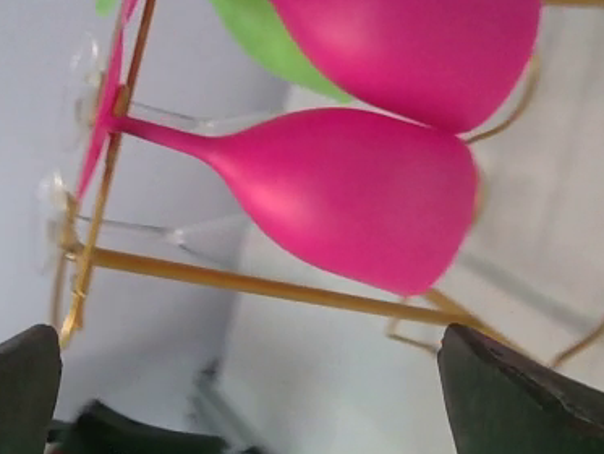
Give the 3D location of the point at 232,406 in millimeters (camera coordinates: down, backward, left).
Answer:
(240, -833, 94)

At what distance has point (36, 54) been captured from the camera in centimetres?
76.8

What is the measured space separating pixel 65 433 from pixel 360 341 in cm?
29.6

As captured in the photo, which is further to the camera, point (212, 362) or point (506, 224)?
point (212, 362)

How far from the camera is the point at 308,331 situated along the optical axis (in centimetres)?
71.8

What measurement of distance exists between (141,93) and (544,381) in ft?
2.64

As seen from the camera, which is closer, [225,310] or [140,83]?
[140,83]

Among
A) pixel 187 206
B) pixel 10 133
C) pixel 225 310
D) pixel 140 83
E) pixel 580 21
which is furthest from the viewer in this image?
pixel 225 310

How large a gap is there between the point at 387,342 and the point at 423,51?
0.38 metres

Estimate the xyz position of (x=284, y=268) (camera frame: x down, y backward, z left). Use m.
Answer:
(0.052, -0.789, 0.023)

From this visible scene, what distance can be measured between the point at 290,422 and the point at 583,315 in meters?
0.37

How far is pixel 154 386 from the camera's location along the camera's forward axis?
0.94 m

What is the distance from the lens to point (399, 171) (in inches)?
11.02

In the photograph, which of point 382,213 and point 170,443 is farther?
point 170,443

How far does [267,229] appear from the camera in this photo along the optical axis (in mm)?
289

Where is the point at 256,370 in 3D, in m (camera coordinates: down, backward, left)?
(0.183, -0.797, 0.058)

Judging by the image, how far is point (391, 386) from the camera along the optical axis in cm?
58.7

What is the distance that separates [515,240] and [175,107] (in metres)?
0.53

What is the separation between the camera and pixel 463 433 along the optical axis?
0.434 feet

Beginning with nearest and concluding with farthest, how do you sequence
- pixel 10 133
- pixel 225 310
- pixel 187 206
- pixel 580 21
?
pixel 580 21 → pixel 10 133 → pixel 187 206 → pixel 225 310

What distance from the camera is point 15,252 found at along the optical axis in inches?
31.60

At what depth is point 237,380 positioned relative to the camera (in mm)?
837

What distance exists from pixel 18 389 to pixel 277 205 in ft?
0.57
